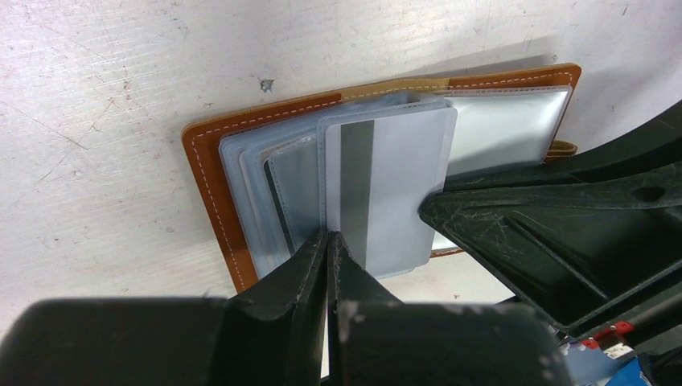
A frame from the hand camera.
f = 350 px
Estimate depth: the credit card at (402, 186).
A: 9.4 centimeters B: 37.0 centimeters C: 23.4 centimeters D: 14.9 centimeters
Answer: D
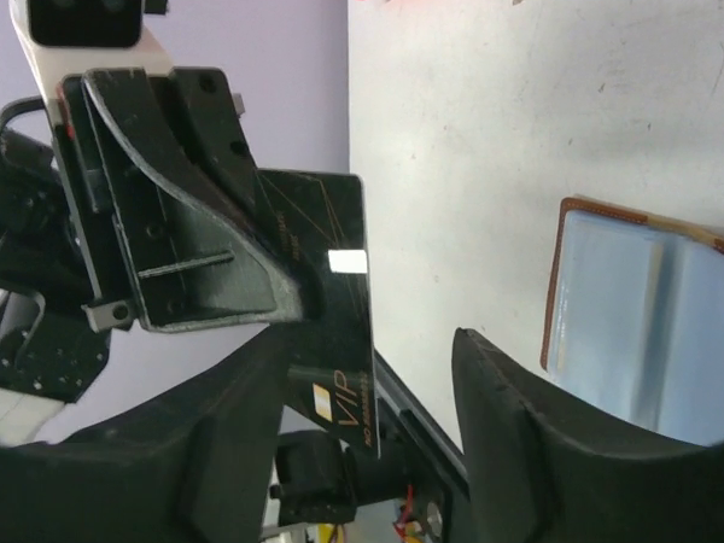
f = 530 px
Estimate depth: the dark card at (331, 284).
A: 7.9 centimeters B: 3.8 centimeters C: 16.2 centimeters
Answer: C
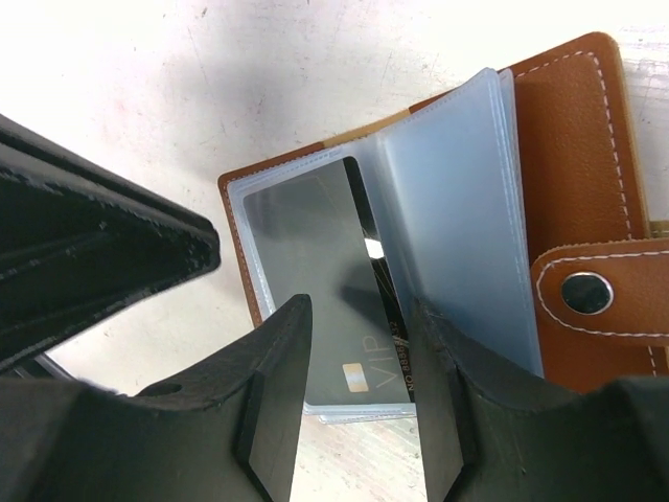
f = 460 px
Estimate depth: the turned sleeves at (451, 188).
A: 12.1 centimeters B: 19.1 centimeters
Answer: A
